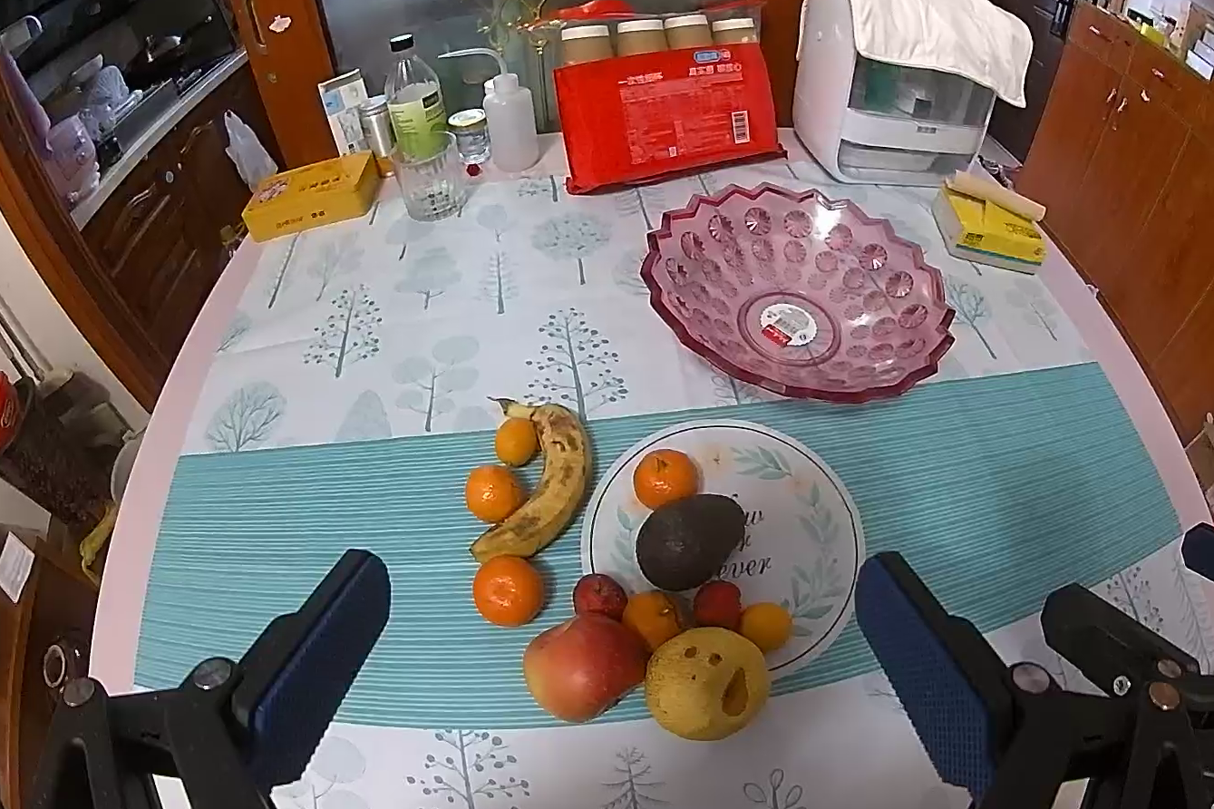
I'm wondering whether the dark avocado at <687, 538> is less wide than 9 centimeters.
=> Yes.
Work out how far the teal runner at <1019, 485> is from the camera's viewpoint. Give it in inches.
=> Approximately 15.3 inches.
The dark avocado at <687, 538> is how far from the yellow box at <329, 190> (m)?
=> It's about 0.605 meters.
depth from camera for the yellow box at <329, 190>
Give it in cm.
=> Somewhere near 60.9 centimeters.
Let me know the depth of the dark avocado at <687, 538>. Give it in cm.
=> That's 33.0 centimeters.
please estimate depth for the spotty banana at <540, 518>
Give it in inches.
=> Estimated at 14.3 inches.
